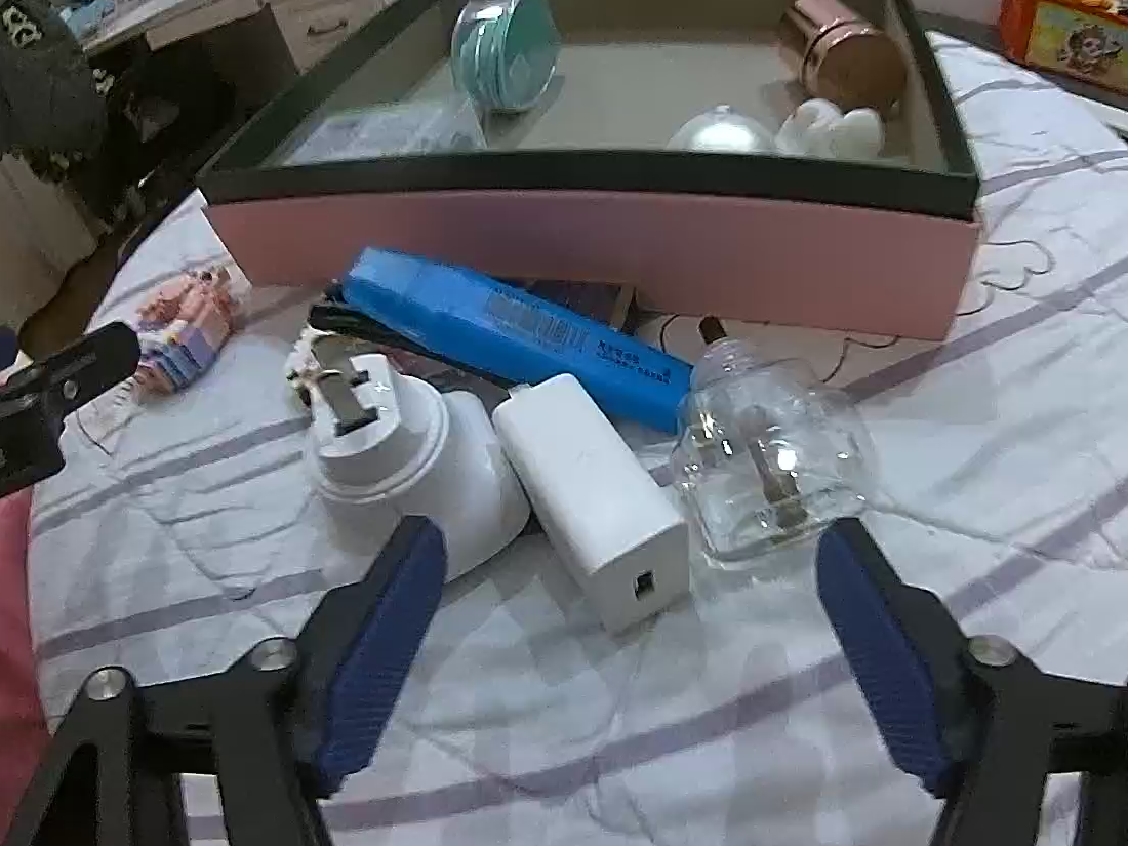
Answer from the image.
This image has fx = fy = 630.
If the photo were rotated 90 degrees clockwise, would the white charger @ 599,495 appear above or below the white plug adapter @ 404,454?
below
A sideways reach starts at the white plug adapter @ 404,454 and ends at the white charger @ 599,495. Which image direction is that, left or right?
right
